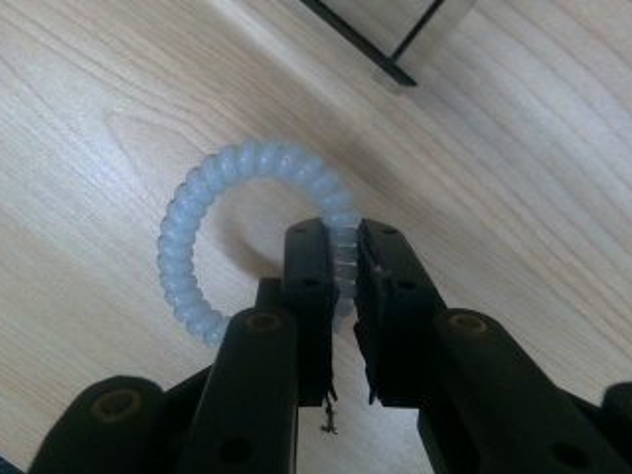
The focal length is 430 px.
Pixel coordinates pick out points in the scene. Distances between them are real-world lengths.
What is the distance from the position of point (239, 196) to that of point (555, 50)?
108mm

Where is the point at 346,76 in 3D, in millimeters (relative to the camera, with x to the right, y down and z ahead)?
(9, -50, 134)

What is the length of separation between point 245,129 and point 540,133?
9.3 centimetres

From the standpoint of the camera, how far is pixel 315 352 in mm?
78

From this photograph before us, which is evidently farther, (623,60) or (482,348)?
(623,60)

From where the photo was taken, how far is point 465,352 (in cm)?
6.5

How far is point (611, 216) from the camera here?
14.3 cm

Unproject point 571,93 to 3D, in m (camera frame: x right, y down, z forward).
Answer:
(0.080, -0.045, 0.136)

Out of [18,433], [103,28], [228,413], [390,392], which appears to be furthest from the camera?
[18,433]

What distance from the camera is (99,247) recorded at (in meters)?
0.142

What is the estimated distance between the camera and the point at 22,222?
140 mm

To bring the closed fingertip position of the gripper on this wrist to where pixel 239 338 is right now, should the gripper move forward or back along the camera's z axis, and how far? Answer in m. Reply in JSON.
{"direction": "back", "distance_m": 0.045}

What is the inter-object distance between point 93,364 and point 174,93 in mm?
98

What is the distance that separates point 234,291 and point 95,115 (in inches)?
2.87

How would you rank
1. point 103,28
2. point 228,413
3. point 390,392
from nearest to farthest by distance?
1. point 228,413
2. point 390,392
3. point 103,28

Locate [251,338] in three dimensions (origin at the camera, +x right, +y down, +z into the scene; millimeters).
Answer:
(-10, 16, 67)

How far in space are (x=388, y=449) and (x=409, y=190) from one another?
9.3 centimetres

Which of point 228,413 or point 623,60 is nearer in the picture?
point 228,413

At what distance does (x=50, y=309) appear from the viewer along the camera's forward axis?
0.476 ft

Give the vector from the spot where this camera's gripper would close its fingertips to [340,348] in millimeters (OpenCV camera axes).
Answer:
(4, 32, 35)

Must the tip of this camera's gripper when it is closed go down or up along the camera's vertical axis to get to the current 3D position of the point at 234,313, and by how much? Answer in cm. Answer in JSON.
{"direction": "down", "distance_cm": 2.0}

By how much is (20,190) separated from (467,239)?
14.9cm

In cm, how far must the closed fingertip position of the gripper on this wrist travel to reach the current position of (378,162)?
4.3

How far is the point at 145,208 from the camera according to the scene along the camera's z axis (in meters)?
0.140

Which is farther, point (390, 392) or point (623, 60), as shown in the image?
point (623, 60)

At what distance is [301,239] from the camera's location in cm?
9.4

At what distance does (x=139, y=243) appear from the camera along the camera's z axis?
0.142m
